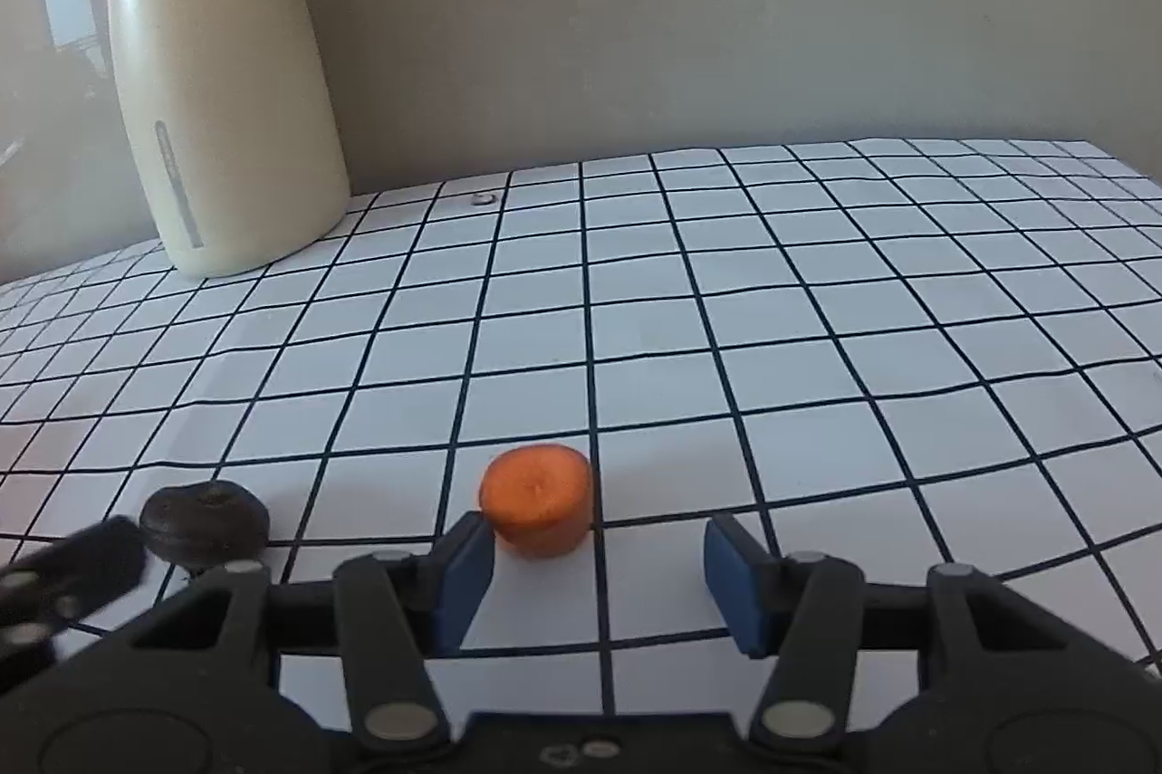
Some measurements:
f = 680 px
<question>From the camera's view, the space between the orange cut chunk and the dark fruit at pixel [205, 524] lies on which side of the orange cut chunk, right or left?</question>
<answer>left</answer>
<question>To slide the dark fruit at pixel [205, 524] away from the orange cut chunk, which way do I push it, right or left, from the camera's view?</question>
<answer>left</answer>
